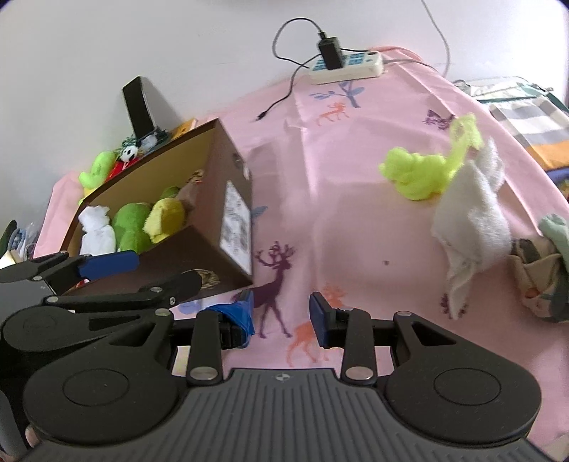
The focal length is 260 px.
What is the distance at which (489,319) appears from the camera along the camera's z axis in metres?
0.17

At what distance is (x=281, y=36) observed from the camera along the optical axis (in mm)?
497

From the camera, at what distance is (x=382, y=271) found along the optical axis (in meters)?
0.24

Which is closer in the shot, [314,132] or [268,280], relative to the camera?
[268,280]

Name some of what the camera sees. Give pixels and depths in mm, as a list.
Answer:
- white towel (469, 216): 172 mm
- lime-green knot (420, 174): 239 mm
- brown cardboard box (210, 263): 239 mm

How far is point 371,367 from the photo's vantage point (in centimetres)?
5.7

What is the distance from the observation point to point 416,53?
0.52m

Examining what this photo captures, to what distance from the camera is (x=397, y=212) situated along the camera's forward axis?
0.27 m

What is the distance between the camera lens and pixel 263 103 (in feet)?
1.79

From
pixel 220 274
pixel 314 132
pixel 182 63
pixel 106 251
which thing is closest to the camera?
pixel 220 274

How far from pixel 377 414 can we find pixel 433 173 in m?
0.24

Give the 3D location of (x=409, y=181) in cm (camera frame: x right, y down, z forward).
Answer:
(13.0, -5.3, 25.2)

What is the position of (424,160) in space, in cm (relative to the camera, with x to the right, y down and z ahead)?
(14.2, -7.4, 23.7)

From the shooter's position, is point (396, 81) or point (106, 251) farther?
point (396, 81)

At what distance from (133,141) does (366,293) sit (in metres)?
0.66

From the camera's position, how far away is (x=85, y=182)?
1.787 feet

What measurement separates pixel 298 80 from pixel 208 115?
250 millimetres

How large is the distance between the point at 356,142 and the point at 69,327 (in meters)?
0.38
